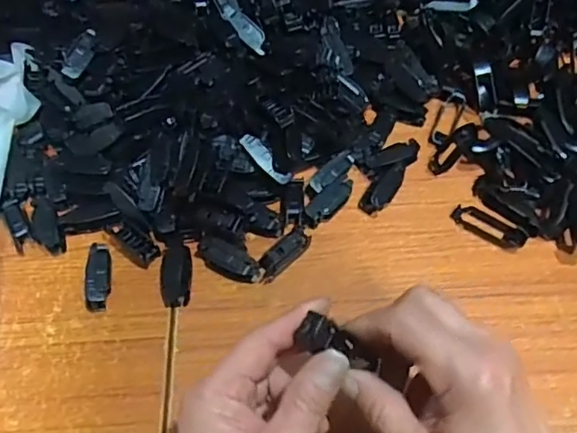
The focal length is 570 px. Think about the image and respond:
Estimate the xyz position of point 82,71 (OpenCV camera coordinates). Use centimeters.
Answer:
(-16.2, -11.4, 45.0)

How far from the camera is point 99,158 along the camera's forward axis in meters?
0.460

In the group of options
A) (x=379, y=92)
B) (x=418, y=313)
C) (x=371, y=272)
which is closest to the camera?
(x=418, y=313)

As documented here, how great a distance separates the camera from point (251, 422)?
0.912 ft

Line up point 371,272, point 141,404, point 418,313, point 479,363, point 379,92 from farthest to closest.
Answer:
point 379,92, point 371,272, point 141,404, point 418,313, point 479,363

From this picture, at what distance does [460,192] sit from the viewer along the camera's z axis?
1.530ft

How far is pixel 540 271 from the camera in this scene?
1.411 feet

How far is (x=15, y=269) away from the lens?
0.439m

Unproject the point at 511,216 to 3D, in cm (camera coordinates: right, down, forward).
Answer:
(17.3, 0.0, 44.6)

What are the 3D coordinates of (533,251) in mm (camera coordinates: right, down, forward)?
(187, 27, 438)

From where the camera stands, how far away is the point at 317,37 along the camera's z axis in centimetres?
49.3

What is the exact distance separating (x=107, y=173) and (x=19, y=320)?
4.95 inches

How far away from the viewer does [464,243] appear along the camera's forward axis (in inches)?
17.42

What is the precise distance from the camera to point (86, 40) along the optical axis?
45.6 cm

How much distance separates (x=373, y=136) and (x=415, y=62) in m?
0.084

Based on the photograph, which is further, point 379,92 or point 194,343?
point 379,92

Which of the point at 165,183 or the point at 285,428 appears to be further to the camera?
the point at 165,183

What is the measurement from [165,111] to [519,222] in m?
0.286

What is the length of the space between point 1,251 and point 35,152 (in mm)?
87

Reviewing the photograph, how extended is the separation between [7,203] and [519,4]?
1.551ft

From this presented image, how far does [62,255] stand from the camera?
1.455ft

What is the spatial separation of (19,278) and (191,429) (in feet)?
0.757

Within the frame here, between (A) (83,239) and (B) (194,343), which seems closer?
(B) (194,343)
